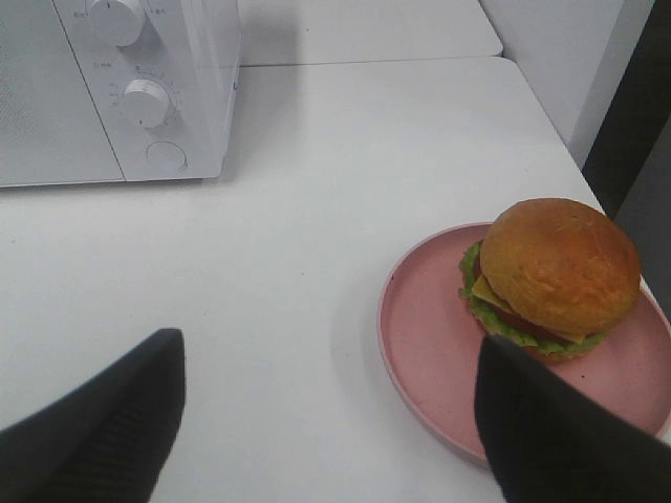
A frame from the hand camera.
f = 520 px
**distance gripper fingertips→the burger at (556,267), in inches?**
~10.1 inches

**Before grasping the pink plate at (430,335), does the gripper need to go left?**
no

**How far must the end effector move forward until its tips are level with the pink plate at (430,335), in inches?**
~9.7 inches

